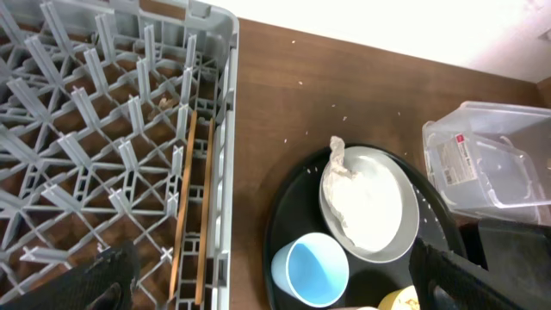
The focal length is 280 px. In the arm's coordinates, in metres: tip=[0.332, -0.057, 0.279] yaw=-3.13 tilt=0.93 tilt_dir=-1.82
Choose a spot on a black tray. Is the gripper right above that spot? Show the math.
Black tray: at (295, 220)
Spot straight below the gripper: (199, 274)
Error right in the image ≈ 0.130 m
Error up in the image ≈ 0.077 m
Image right, in the arm's axes = (cos(yaw), sin(yaw)) = (cos(-3.13), sin(-3.13)) = (-1.000, -0.012)
Image up, in the arm's axes = (-sin(yaw), cos(yaw)) = (0.012, -1.000)
Move = error right × image right + error up × image up = 0.130 × (-1.000, -0.012) + 0.077 × (0.012, -1.000) = (-0.129, -0.079) m
Target = tip + move = (0.332, -0.057) + (-0.129, -0.079) = (0.203, -0.136) m
Length of the move = √((-0.129)² + (-0.079)²) = 0.151 m
Lined up (within 0.02 m)? 0.151 ≥ 0.02, so no
